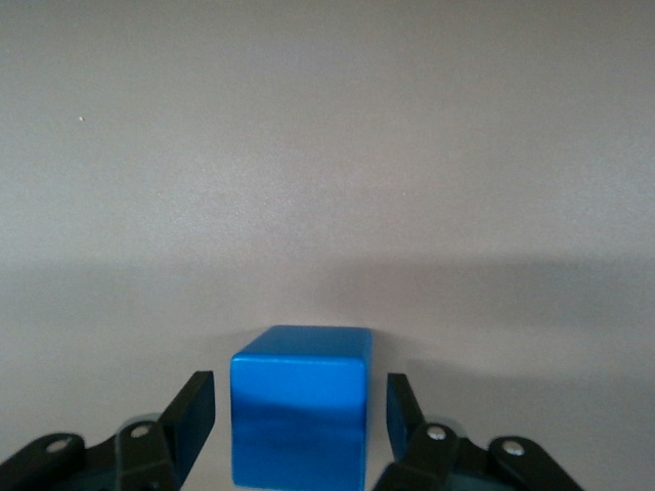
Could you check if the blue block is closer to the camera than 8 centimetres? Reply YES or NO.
NO
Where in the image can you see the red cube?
I can't tell, because I don't see any red cube.
